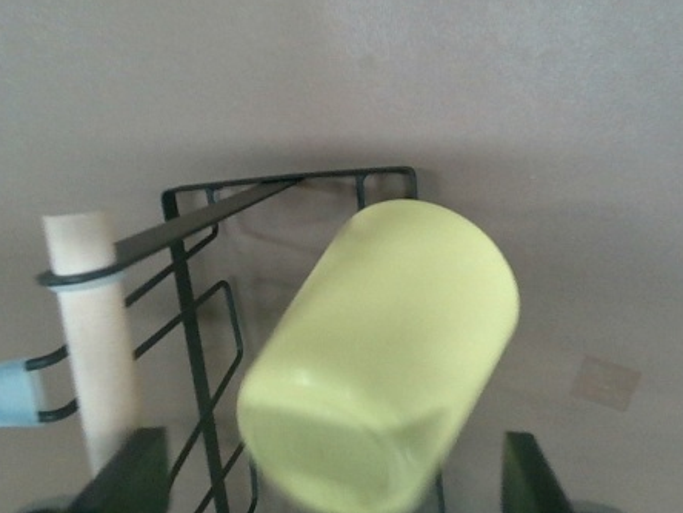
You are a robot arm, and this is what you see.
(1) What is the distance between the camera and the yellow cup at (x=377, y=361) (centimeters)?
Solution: 16.1 cm
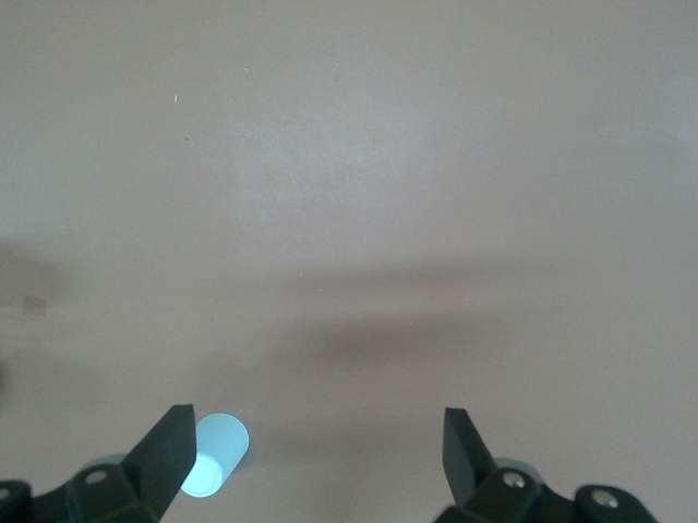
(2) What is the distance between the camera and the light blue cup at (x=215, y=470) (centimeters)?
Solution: 48.8 cm
